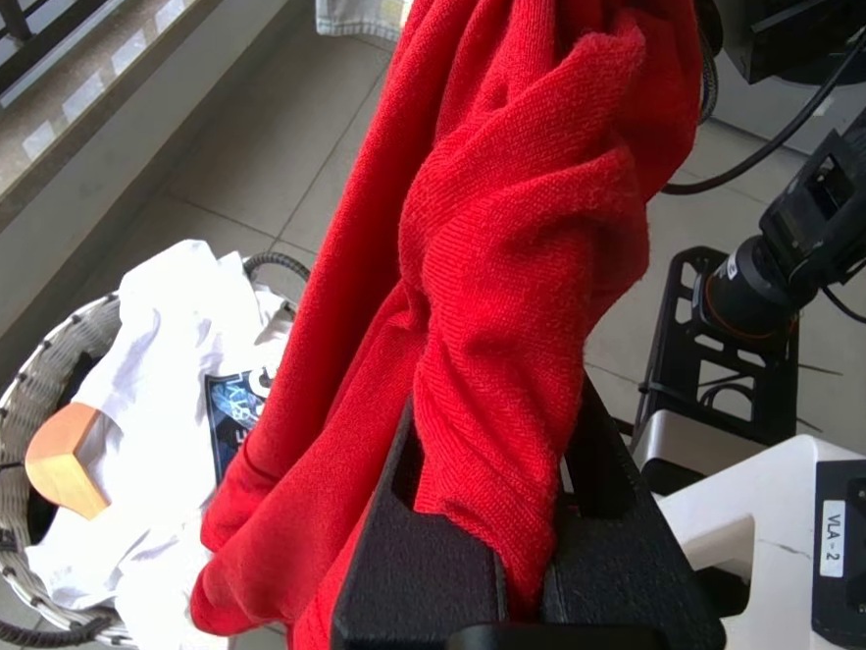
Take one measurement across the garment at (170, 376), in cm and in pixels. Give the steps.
Actual size ≈ 39.6 cm
Endpoints: (123, 620), (197, 242)
Size in the image = √((197 − 123)² + (620 − 242)²) = 385 px
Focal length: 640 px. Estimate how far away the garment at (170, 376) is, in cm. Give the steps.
Distance from the camera = focal length × actual size ÷ size in the image = 640 × 39.6 ÷ 385 = 65.8 cm
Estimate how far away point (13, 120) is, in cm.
85.9
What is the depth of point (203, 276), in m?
0.700
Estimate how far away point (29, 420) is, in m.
0.644
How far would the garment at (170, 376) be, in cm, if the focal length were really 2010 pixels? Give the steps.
Distance from the camera = focal length × actual size ÷ size in the image = 2010 × 39.6 ÷ 385 = 206.7 cm
